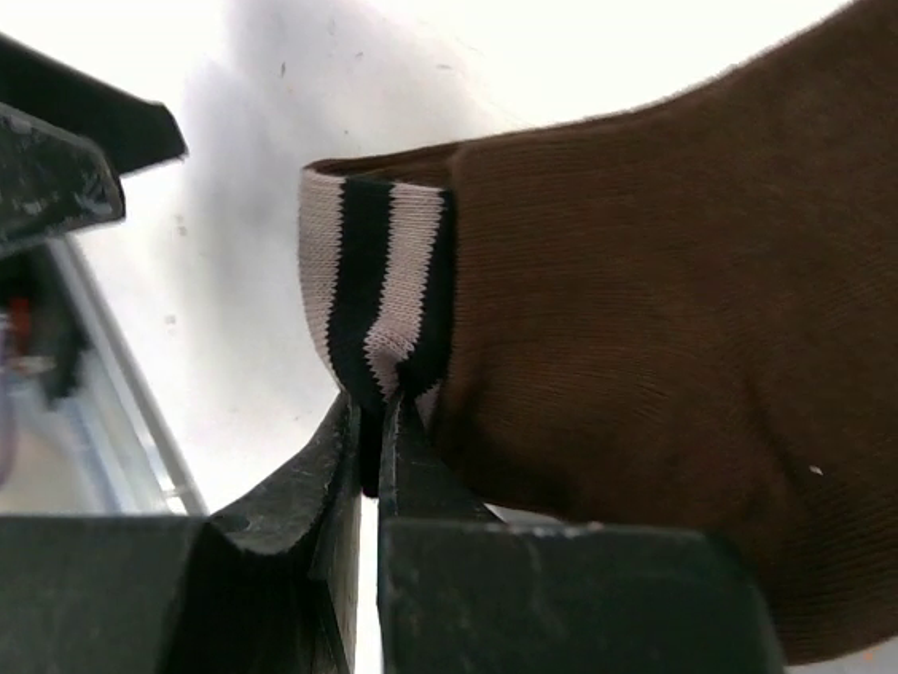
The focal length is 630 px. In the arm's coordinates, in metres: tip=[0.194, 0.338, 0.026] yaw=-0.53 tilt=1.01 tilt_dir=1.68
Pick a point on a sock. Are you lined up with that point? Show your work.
Sock: at (645, 300)
Going straight down, the gripper lands at: (418, 396)
Gap right in the picture ≈ 0.059 m
Gap up in the picture ≈ 0.028 m
Picture right, in the arm's axes = (cos(yaw), sin(yaw)) = (cos(-0.53), sin(-0.53)) = (0.863, -0.506)
Picture up, in the arm's axes = (-sin(yaw), cos(yaw)) = (0.506, 0.863)
Move = gap right × picture right + gap up × picture up = 0.059 × (0.863, -0.506) + 0.028 × (0.506, 0.863) = (0.065, -0.006) m
Goal = tip + move = (0.194, 0.338) + (0.065, -0.006) = (0.259, 0.332) m
Distance to move = √(0.065² + (-0.006)²) = 0.065 m
Lined up (within 0.02 m)? 0.065 ≥ 0.02, so no
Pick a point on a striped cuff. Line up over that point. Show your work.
Striped cuff: at (376, 236)
Going straight down, the gripper lands at: (418, 396)
Gap right in the picture ≈ 0.008 m (as if seen from straight overhead; perspective puts the point's pixel left of the landing spot)
Gap up in the picture ≈ 0.040 m
Picture right, in the arm's axes = (cos(yaw), sin(yaw)) = (cos(-0.53), sin(-0.53)) = (0.863, -0.506)
Picture up, in the arm's axes = (-sin(yaw), cos(yaw)) = (0.506, 0.863)
Move = gap right × picture right + gap up × picture up = 0.008 × (0.863, -0.506) + 0.040 × (0.506, 0.863) = (0.027, 0.030) m
Goal = tip + move = (0.194, 0.338) + (0.027, 0.030) = (0.221, 0.368) m
Distance to move = √(0.027² + 0.030²) = 0.040 m
Lined up already (within 0.02 m)? 0.040 ≥ 0.02, so no
